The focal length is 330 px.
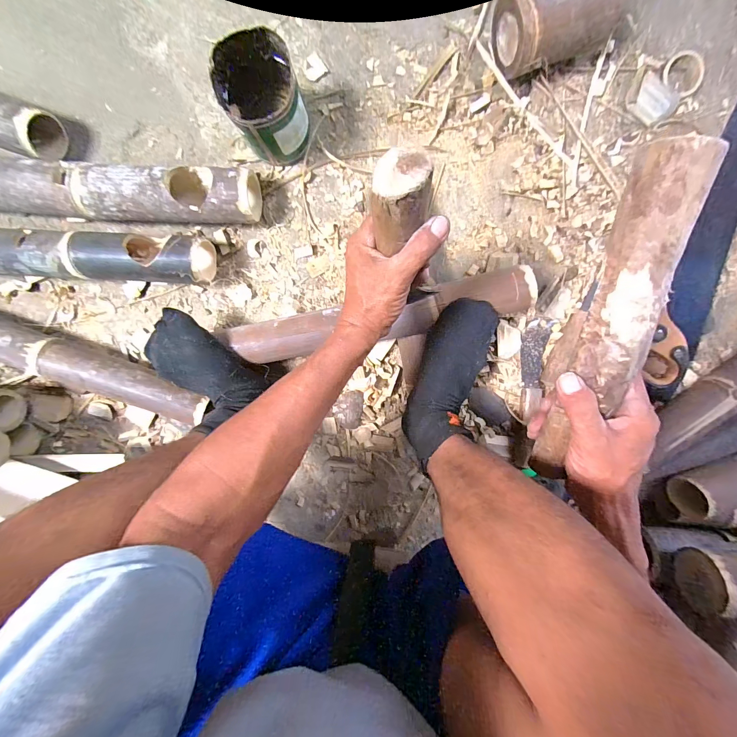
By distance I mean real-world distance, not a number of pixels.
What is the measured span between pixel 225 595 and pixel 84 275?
0.491 metres

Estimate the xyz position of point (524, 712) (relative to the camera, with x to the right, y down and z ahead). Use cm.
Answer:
(7.7, 16.9, 16.3)

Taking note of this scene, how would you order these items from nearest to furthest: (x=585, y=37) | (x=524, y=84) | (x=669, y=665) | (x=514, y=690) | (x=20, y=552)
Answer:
(x=669, y=665) → (x=514, y=690) → (x=20, y=552) → (x=585, y=37) → (x=524, y=84)

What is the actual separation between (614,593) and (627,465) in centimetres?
14.4

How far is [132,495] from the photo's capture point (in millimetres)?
313

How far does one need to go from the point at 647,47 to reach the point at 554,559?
26.98 inches

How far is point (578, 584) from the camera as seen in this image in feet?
0.597

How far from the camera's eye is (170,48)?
1.592 feet

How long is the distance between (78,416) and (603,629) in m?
0.753

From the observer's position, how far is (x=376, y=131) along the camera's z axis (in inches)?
19.57

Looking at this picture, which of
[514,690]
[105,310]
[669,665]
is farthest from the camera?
[105,310]

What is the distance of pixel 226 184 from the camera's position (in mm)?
445

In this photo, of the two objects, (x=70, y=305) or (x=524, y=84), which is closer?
(x=524, y=84)

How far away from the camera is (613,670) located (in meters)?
0.143

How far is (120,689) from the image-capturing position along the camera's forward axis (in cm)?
15.5

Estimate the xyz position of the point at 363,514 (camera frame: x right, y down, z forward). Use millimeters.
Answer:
(-10, 261, 594)

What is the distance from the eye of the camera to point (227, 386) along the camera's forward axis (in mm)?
458

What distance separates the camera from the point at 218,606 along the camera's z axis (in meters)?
0.321

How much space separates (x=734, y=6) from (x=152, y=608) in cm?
93.3

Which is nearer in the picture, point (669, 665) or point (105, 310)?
point (669, 665)

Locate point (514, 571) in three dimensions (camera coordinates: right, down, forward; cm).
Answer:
(9.2, 12.7, 20.8)

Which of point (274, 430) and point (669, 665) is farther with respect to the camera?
point (274, 430)

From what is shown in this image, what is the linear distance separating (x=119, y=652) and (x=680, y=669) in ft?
0.827
